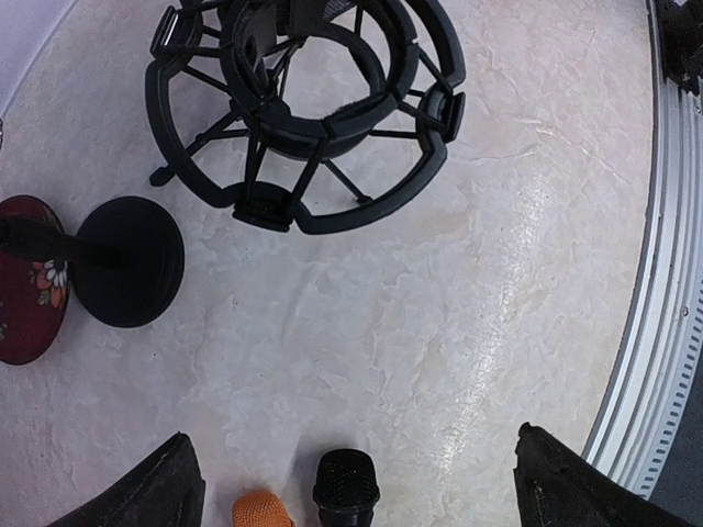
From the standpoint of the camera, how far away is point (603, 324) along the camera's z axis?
1.008 feet

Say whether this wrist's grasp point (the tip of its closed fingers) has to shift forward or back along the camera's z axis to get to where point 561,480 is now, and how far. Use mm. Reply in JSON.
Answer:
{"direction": "back", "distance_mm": 26}

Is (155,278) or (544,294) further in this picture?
(544,294)

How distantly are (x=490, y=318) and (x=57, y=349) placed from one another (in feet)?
1.262

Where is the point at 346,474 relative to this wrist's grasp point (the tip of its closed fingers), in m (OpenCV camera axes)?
(-0.006, 0.099, 0.155)

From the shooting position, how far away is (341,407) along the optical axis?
0.289 metres

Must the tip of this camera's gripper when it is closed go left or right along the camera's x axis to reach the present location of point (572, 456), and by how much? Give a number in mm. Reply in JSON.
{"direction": "right", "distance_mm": 49}

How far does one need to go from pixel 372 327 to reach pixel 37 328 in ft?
0.997

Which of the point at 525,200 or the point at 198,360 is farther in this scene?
the point at 525,200

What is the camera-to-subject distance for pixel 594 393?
0.985 feet

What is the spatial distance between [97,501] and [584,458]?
1.271ft

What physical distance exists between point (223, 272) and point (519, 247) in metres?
0.244

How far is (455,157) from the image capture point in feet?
1.033

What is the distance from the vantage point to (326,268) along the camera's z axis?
0.299m

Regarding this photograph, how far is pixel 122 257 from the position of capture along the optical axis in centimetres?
27.3

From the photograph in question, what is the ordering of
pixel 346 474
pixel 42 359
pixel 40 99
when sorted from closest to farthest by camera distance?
pixel 346 474 → pixel 42 359 → pixel 40 99

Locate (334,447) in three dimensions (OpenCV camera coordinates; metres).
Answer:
(-0.014, 0.145, 0.285)

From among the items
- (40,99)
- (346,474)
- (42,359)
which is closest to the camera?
(346,474)

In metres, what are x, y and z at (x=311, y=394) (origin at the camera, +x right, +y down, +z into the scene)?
(-0.032, 0.101, 0.289)

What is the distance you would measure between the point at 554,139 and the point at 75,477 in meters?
0.563

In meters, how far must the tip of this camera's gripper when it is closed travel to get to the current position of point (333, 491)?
0.185

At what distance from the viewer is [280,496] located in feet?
0.911

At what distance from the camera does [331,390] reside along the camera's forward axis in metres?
0.290

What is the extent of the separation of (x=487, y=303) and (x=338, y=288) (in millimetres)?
121

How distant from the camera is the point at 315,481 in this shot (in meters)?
0.255

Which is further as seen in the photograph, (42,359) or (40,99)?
(40,99)

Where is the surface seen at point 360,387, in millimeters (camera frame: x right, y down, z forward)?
(6, 95, 291)
